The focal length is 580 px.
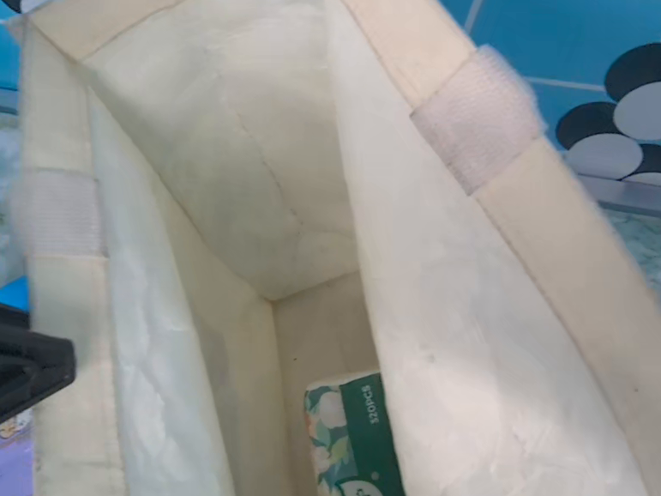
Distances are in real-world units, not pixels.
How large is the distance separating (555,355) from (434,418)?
0.047 metres

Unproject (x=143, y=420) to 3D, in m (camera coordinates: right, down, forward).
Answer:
(-0.072, 0.062, 0.210)

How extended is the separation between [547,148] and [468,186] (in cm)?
2.6

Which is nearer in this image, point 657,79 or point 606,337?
point 606,337

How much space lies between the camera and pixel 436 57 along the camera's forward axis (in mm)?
217

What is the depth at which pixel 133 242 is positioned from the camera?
24.2 centimetres

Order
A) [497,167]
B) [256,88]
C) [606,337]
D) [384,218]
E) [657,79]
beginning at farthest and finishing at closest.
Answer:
1. [657,79]
2. [256,88]
3. [384,218]
4. [497,167]
5. [606,337]

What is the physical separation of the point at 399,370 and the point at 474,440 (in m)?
0.035

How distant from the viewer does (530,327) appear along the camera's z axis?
194 millimetres

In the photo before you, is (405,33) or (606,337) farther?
(405,33)

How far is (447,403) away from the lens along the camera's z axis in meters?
0.209

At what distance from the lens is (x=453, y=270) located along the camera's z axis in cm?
21.0

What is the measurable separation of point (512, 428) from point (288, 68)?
0.590ft

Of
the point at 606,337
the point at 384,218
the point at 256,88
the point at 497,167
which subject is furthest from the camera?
the point at 256,88

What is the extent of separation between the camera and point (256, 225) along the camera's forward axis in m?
0.377

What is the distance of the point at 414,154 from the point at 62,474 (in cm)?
16.6

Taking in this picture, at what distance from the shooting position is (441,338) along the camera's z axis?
211 millimetres

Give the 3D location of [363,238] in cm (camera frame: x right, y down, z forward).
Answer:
(1.2, -0.2, 23.6)

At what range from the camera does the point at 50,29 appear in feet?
0.813

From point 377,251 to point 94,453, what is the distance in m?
0.128

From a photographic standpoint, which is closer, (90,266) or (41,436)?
(41,436)

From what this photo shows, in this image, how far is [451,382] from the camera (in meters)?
0.208

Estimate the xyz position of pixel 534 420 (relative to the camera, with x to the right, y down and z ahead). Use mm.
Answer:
(65, 53, 190)
